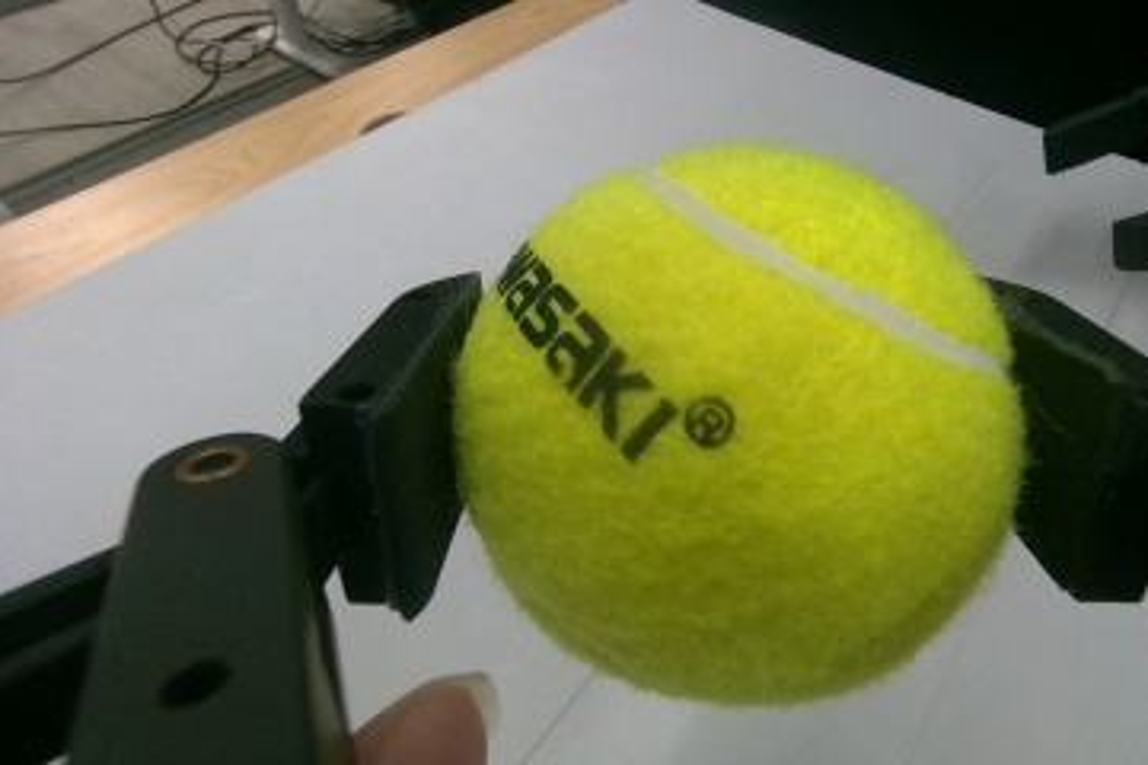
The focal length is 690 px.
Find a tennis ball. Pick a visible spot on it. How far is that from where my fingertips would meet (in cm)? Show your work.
Where the fingertips would meet: at (703, 353), depth ≈ 10.8 cm
Tennis ball: at (741, 438), depth ≈ 5.3 cm
Forward = object depth - fingertip depth = 5.3 - 10.8 = -5.5 cm
Right of the fingertips ≈ 0.0 cm
Down from the fingertips ≈ 0.9 cm
Distance = √(forward² + right² + down²) = √((-5.5)² + 0.0² + 0.9²) = 5.6 cm
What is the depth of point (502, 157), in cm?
39.4
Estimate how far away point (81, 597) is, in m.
0.065
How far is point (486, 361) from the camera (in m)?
0.064
